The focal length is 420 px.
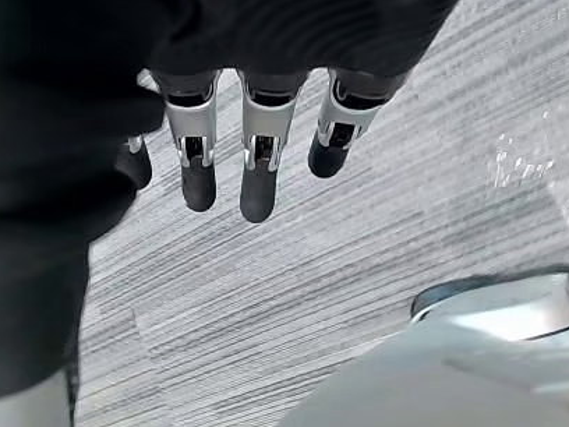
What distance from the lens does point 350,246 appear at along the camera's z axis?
1.901 ft

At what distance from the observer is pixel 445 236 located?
0.535 m

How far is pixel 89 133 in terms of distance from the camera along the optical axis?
0.047 m

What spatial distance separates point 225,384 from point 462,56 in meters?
0.560

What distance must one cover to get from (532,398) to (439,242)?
42.8cm

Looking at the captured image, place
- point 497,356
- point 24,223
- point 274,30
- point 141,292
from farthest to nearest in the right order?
point 141,292
point 497,356
point 274,30
point 24,223

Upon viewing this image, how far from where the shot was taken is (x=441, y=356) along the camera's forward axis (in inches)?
6.30

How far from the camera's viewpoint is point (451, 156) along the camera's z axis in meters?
0.532

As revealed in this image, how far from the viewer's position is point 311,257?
23.74 inches

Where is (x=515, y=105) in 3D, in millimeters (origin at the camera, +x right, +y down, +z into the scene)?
(251, -119, 509)

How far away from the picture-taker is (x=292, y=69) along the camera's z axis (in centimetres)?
8.2

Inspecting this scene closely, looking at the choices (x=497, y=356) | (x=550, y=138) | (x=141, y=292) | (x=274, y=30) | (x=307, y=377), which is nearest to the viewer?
(x=274, y=30)

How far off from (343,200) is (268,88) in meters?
0.463

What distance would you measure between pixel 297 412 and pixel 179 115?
11.2cm

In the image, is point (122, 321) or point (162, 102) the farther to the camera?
point (122, 321)

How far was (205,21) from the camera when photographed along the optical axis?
0.060m

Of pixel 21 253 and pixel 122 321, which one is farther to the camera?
pixel 122 321

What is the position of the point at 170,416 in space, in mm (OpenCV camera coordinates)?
(-196, 351, 700)

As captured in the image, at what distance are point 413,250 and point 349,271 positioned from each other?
0.086 metres

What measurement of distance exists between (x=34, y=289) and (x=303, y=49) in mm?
57

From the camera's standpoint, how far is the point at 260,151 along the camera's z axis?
0.531 ft

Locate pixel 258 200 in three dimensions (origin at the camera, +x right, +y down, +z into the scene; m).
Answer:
(-0.012, -0.006, 0.186)

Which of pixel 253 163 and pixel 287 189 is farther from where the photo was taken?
pixel 287 189
